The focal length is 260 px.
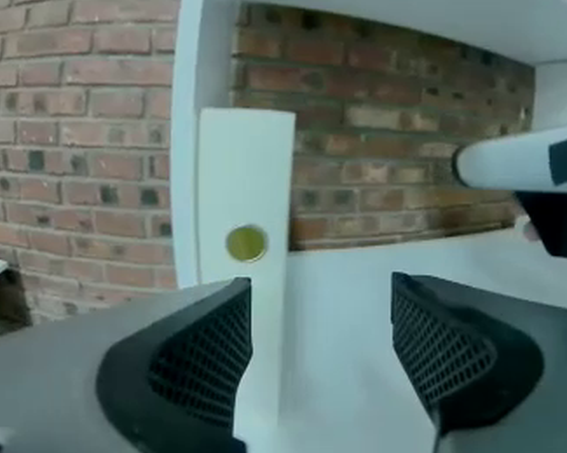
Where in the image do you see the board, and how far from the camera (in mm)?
[246, 209], 198 mm

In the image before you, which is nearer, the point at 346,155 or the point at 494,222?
the point at 346,155

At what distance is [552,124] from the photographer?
38.2cm

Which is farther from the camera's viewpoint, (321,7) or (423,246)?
(423,246)

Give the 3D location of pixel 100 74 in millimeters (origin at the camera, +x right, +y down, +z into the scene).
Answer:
(-349, -254, 386)

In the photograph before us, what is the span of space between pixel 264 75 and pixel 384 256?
417 mm

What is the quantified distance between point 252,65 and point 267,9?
110 mm

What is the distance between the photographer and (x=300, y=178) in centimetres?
50.6

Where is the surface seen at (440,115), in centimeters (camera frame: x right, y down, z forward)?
(34.6, -22.8, 48.1)

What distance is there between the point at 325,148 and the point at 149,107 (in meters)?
0.339

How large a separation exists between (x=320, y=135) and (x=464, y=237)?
1.335 feet

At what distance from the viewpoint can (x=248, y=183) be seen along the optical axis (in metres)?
0.189

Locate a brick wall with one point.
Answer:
[9,16]

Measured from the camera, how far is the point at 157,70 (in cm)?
39.5

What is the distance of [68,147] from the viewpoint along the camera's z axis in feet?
1.422

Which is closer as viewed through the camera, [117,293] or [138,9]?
[138,9]

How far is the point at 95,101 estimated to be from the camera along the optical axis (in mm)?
405

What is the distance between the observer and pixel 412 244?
52.0 cm

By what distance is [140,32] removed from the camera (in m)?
0.362
